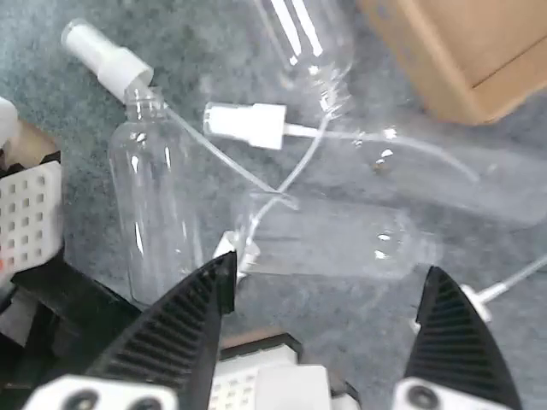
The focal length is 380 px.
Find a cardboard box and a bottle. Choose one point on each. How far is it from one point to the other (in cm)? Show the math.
Cardboard box: at (472, 55), depth ≈ 20.2 cm
Bottle: at (150, 168), depth ≈ 22.5 cm
Gap across the image ≈ 18.5 cm
Depth gap = 22.5 − 20.2 = 2.3 cm
Distance = √(gap across the image² + depth gap²) = √(18.5² + 2.3²) = 18.6 cm
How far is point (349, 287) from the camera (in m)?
0.244
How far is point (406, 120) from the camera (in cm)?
21.4
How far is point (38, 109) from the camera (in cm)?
21.7
